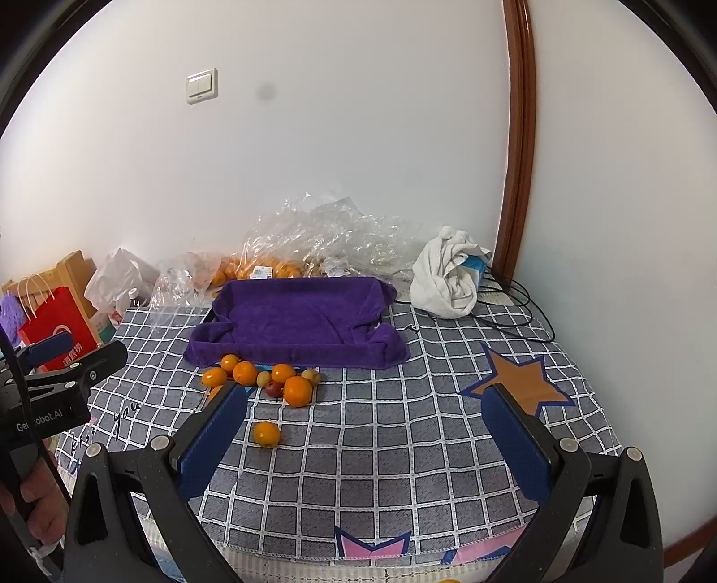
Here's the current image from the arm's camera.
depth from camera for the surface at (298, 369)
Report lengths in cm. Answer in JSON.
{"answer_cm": 41.6}
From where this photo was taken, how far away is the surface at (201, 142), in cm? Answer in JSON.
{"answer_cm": 53.0}
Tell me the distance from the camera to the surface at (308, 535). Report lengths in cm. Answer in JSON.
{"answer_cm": 21.2}
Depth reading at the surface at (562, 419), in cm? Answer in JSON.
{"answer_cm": 31.1}
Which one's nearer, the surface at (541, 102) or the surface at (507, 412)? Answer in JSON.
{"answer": "surface at (507, 412)"}
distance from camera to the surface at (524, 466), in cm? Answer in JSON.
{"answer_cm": 6.7}
